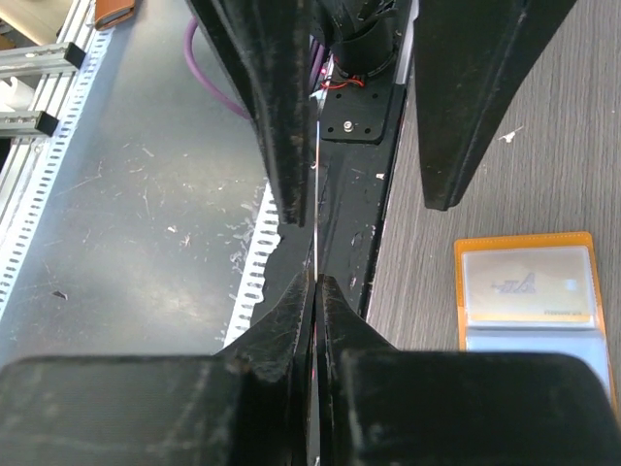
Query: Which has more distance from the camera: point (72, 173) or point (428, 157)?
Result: Point (72, 173) is deeper.
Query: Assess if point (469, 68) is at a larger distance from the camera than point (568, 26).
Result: no
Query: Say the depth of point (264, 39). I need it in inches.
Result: It's roughly 3.1 inches from the lens.
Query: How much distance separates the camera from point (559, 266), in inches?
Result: The camera is 12.6 inches from point (559, 266).
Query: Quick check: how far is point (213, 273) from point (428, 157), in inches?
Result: Straight line: 14.1 inches.
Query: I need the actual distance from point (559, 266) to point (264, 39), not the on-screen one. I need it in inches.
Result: It comes to 12.6 inches.
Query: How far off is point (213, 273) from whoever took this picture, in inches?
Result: Depth: 17.6 inches.
